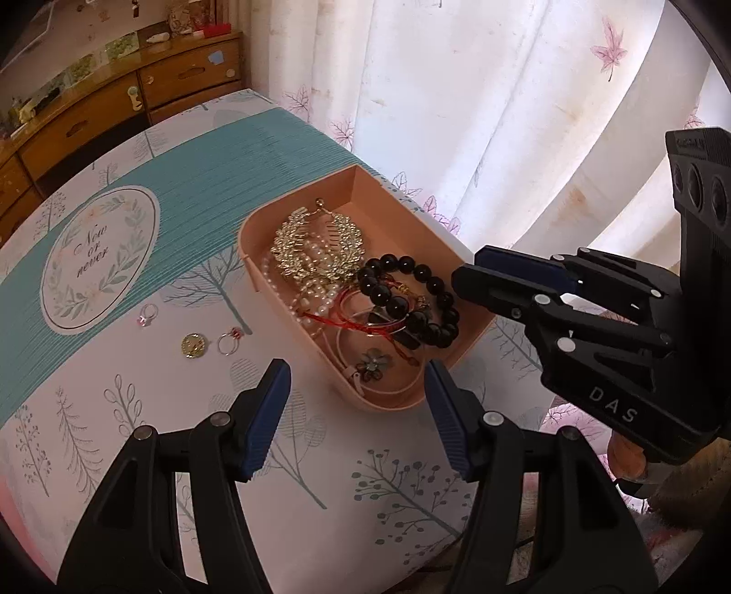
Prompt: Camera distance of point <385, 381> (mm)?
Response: about 196 mm

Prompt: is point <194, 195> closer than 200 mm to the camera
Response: no

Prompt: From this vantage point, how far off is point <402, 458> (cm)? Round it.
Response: about 17 cm

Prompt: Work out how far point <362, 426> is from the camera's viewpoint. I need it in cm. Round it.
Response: about 18 cm

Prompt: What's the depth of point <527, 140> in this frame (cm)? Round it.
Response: about 23 cm

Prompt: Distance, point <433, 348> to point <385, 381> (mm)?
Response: about 44 mm

